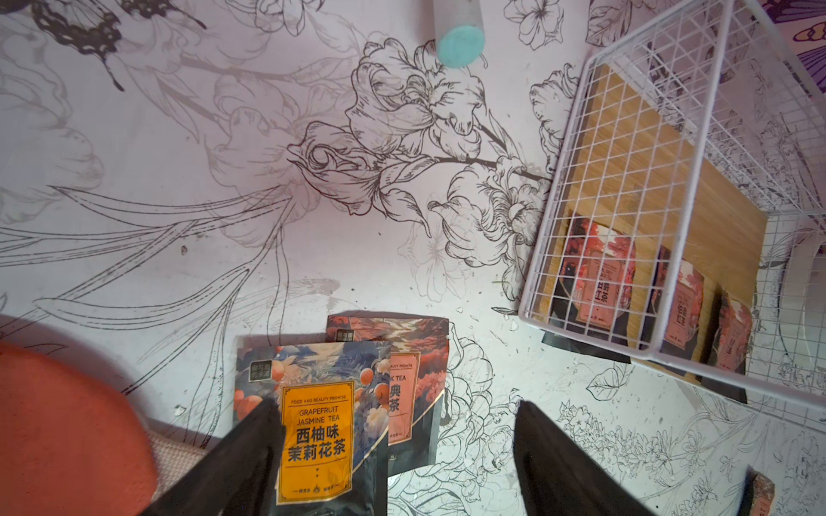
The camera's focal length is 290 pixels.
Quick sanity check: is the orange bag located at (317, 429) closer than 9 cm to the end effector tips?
Yes.
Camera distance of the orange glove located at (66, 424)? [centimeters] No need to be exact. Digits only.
11
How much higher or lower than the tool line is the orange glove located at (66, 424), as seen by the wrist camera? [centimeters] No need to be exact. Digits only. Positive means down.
2
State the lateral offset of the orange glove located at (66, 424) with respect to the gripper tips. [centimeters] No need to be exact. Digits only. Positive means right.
-13
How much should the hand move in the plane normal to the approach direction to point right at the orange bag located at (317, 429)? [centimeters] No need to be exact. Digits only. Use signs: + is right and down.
-4, 5
